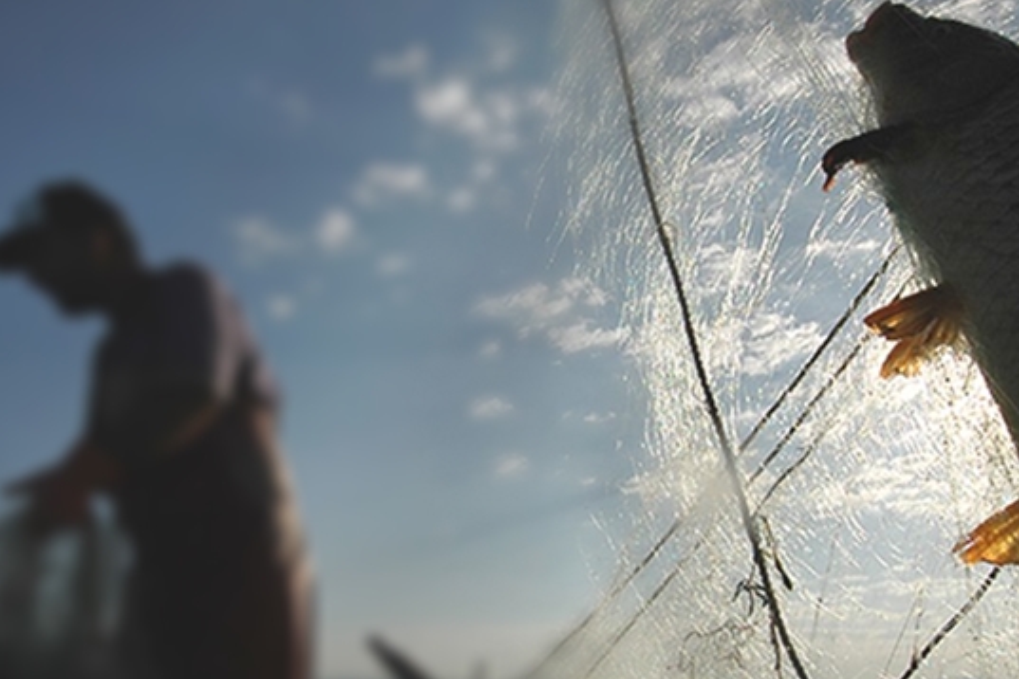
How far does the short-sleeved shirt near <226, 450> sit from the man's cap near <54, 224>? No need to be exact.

roughly 2 feet

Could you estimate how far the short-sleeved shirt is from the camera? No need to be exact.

Close to 7 feet.

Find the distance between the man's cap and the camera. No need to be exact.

Somewhere near 7 feet.

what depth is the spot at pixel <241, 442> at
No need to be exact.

Estimated at 7 feet.

